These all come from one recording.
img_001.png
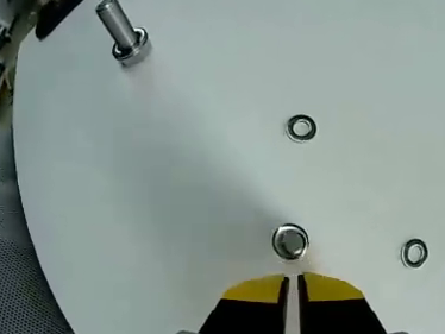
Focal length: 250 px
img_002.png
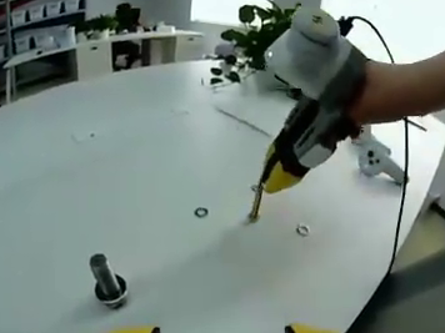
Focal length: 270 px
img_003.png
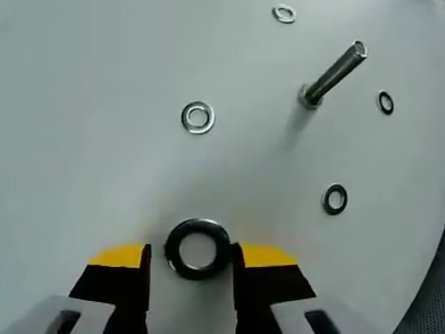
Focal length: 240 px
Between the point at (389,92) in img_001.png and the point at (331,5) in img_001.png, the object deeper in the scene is the point at (331,5) in img_001.png.
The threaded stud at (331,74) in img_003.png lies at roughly 4.4 in from the camera.
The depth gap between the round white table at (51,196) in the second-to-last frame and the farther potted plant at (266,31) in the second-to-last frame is 19.0 in.
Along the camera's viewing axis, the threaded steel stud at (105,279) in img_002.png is 8.6 in out.
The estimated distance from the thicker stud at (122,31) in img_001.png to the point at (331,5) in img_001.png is 7.5 in.
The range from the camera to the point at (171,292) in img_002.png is 10.4 in.
